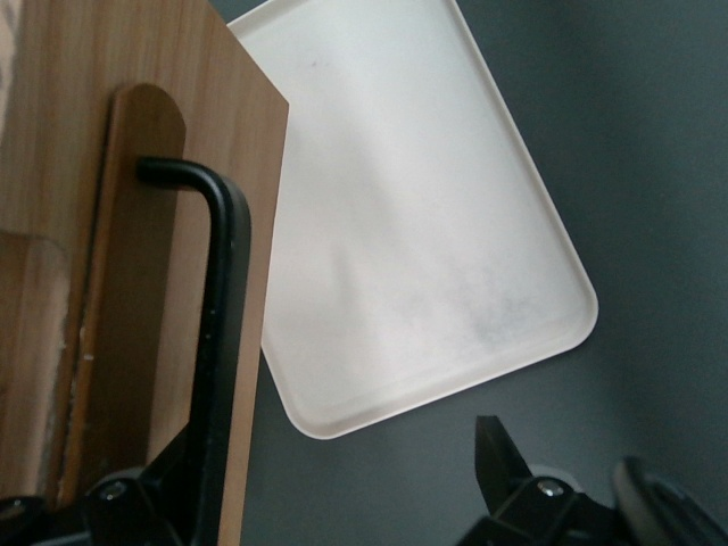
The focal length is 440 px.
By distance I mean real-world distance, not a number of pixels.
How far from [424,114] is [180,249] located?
0.904 feet

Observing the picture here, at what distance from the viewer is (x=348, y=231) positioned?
0.379 meters

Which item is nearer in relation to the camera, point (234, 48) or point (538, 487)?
point (538, 487)

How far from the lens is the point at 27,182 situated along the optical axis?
100 mm

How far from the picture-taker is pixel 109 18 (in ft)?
0.390

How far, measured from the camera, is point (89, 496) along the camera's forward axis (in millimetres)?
97

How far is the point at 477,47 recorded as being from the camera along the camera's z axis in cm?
36.1

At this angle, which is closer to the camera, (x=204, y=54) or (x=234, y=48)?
(x=204, y=54)

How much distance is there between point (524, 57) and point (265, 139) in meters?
0.251

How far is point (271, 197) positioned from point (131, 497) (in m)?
0.161

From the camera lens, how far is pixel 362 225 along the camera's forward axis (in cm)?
37.7

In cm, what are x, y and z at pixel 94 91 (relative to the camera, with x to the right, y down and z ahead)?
(-7.3, -4.9, 11.6)

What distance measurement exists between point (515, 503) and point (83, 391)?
0.110 m

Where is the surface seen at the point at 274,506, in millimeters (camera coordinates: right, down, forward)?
(-84, 207, 386)

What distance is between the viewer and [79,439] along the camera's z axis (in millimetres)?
114

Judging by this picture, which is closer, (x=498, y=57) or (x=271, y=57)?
(x=498, y=57)

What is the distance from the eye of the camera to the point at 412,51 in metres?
0.375
